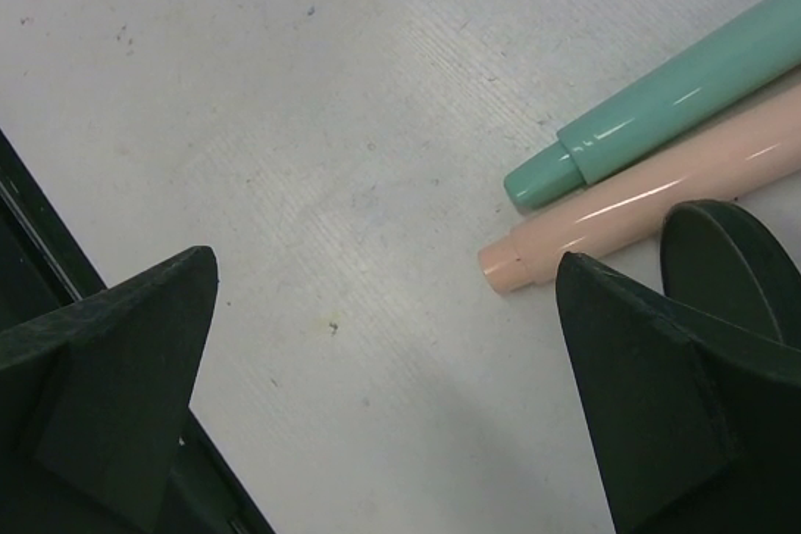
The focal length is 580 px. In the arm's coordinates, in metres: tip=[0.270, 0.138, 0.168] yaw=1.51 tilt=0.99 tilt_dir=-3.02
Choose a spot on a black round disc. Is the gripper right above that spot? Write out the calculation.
Black round disc: pixel (731, 261)
Spot straight below the gripper: (475, 256)
Gap right in the picture ≈ 0.101 m
Gap up in the picture ≈ 0.000 m
Picture right, in the arm's axes = (cos(yaw), sin(yaw)) = (cos(1.51), sin(1.51)) = (0.061, 0.998)
Picture up, in the arm's axes = (-sin(yaw), cos(yaw)) = (-0.998, 0.061)
Move = gap right × picture right + gap up × picture up = 0.101 × (0.061, 0.998) + 0.000 × (-0.998, 0.061) = (0.006, 0.101) m
Goal = tip + move = (0.270, 0.138) + (0.006, 0.101) = (0.276, 0.239) m
Distance to move = √(0.006² + 0.101²) = 0.101 m
Lined up (within 0.02 m)? 0.101 ≥ 0.02, so no
